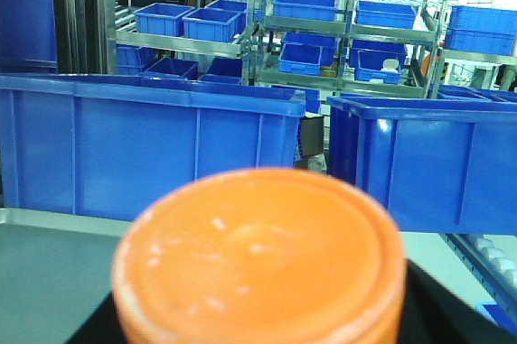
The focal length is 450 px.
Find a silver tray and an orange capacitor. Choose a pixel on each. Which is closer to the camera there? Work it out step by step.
Silver tray: pixel (39, 265), depth ≈ 42.2 cm
Orange capacitor: pixel (259, 274), depth ≈ 7.4 cm
Comparison: 7.4 < 42.2
Answer: orange capacitor
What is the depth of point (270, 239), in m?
0.08
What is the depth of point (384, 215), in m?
0.09
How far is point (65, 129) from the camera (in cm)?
50.0
